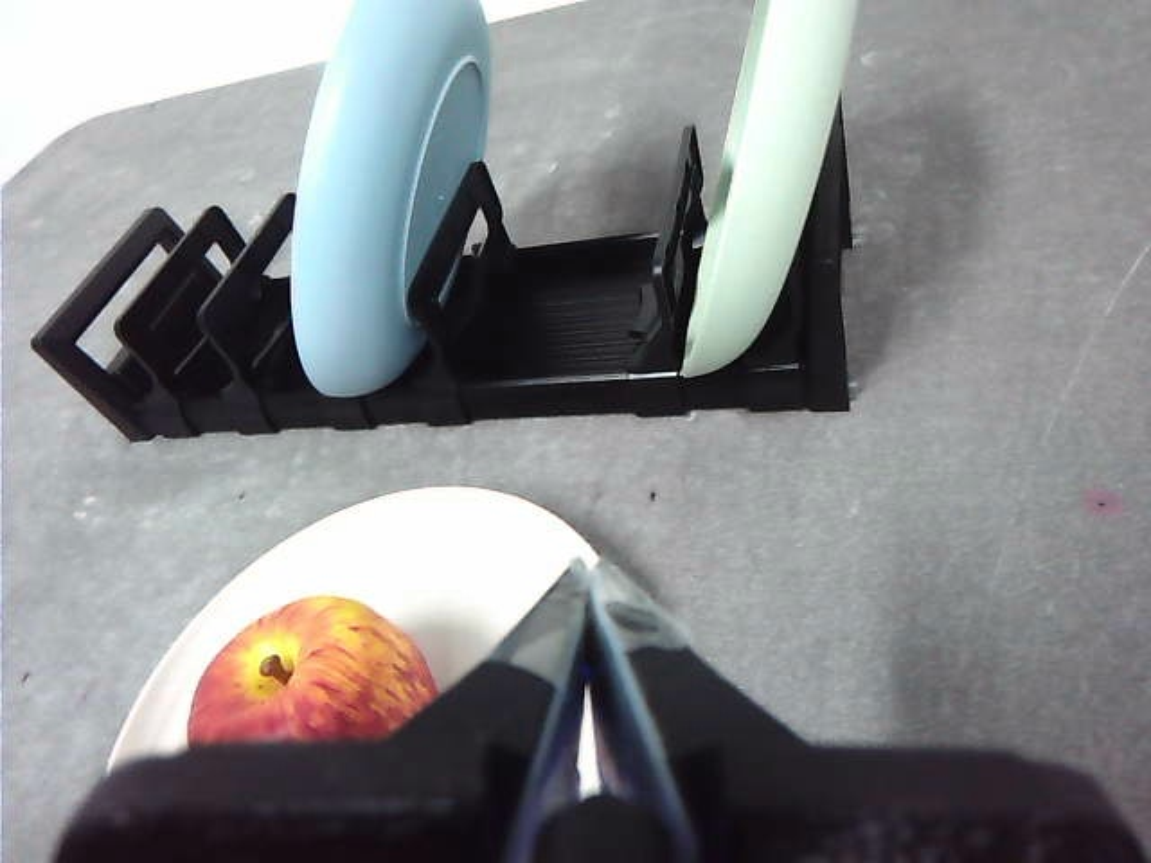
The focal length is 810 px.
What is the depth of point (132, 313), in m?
0.418
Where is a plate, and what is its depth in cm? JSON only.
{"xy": [459, 558], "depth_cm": 33.2}
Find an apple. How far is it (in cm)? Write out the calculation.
Pixel: (308, 676)
Opposite edges: (204, 671), (429, 667)
Apparent size = √((429 − 204)² + (671 − 667)²) = 225 px
Physical size ≈ 7.0 cm
Distance from the camera = focal length × physical size ÷ apparent size = 810 × 7.0 ÷ 225 = 25.2 cm
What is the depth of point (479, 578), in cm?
32.7
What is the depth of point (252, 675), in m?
0.254
